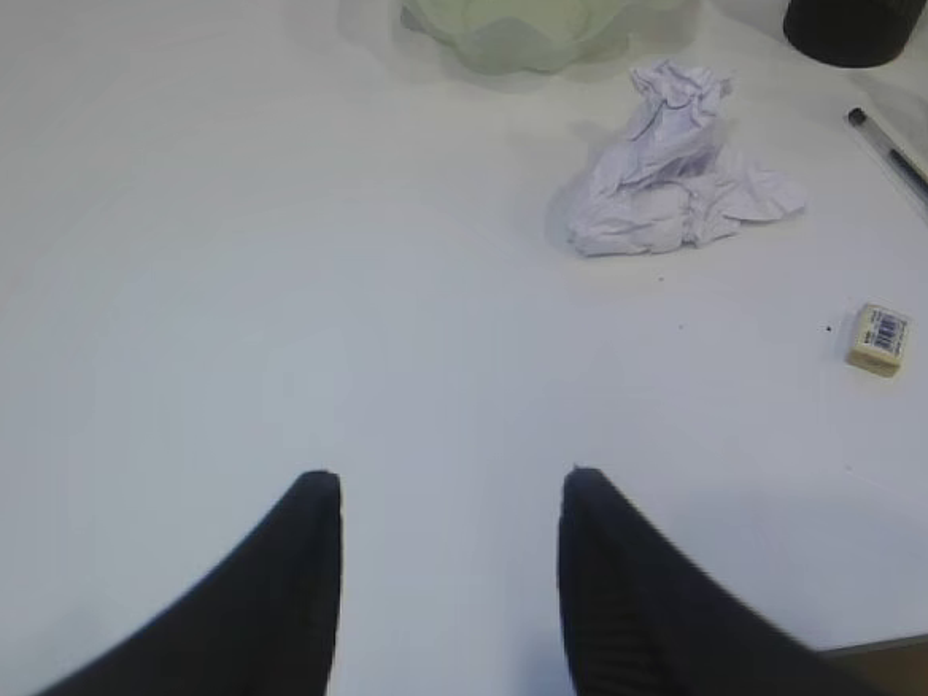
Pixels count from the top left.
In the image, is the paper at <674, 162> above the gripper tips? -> Yes.
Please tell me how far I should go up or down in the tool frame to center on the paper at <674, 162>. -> Nudge it 0.1 cm up.
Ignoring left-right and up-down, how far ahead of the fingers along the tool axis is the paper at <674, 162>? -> That'd be 31.9 cm.
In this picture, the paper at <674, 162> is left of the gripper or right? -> Pretty sure it's right.
